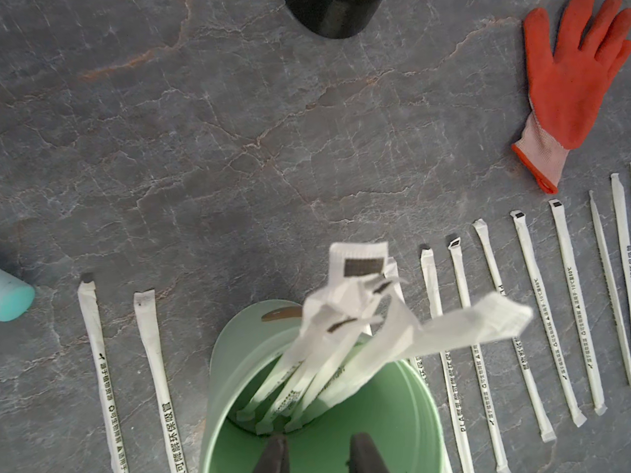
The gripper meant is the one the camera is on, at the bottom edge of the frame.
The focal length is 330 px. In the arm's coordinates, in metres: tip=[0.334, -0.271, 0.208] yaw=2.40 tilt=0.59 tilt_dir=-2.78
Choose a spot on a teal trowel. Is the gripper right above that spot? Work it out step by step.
Teal trowel: at (1, 295)
Going straight down, the gripper lands at: (246, 342)
Offset right in the picture ≈ -0.153 m
Offset up in the picture ≈ 0.040 m
Picture right, in the arm's axes = (cos(yaw), sin(yaw)) = (cos(2.40), sin(2.40)) = (-0.737, 0.675)
Picture up, in the arm's axes = (-sin(yaw), cos(yaw)) = (-0.675, -0.737)
Move = offset right × picture right + offset up × picture up = -0.153 × (-0.737, 0.675) + 0.040 × (-0.675, -0.737) = (0.086, -0.133) m
Target = tip + move = (0.334, -0.271) + (0.086, -0.133) = (0.420, -0.404) m
Distance to move = √(0.086² + (-0.133)²) = 0.158 m
Lined up (within 0.02 m)? 0.158 ≥ 0.02, so no
